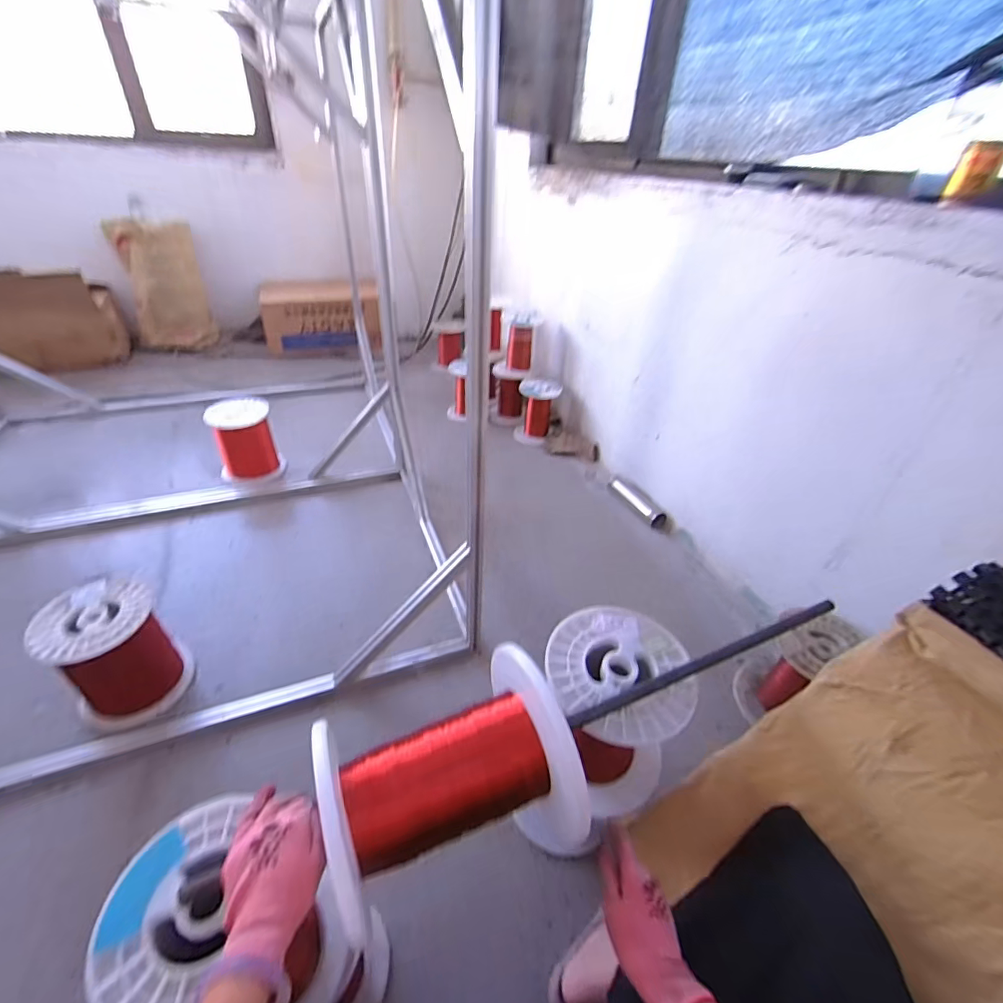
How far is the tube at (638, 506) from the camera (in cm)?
163.3
